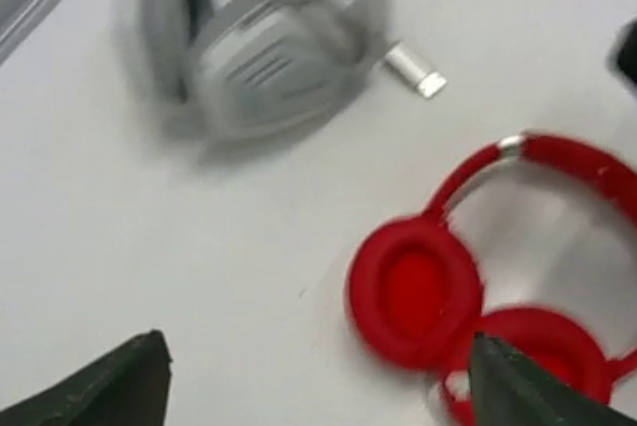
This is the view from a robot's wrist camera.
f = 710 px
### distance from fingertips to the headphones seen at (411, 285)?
approx. 10.9 inches

